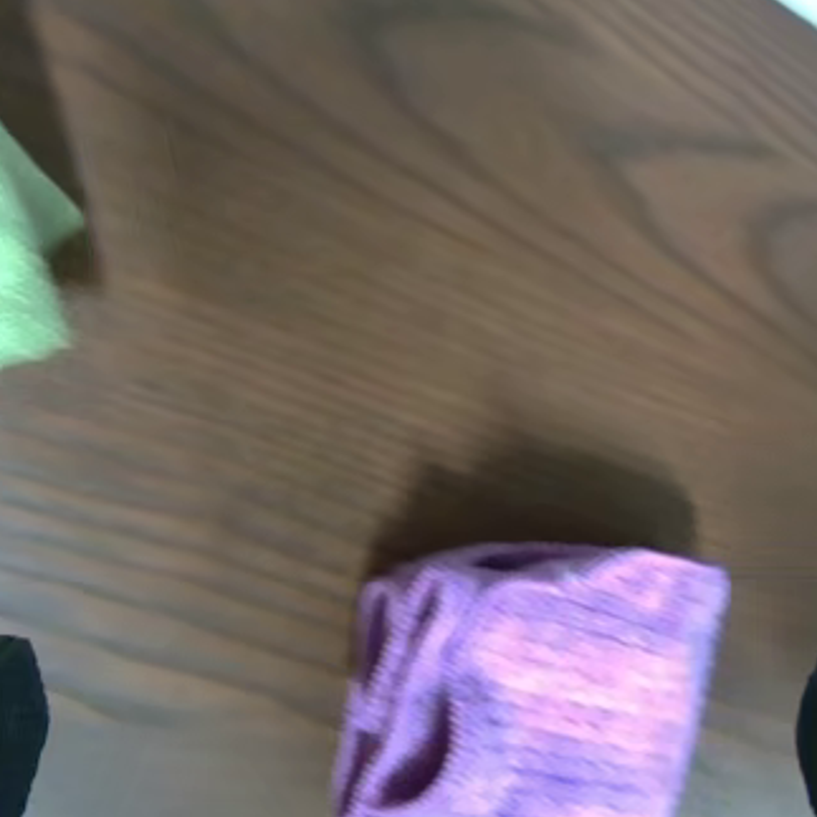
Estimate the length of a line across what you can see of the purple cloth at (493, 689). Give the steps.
True size ≈ 13.9 cm
Endpoints: (352, 685), (704, 696)
Size in pixels = √((704 - 352)² + (696 - 685)²) = 352 px
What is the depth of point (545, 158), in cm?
32.3
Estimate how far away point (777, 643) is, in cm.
39.5
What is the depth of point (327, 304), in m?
0.289
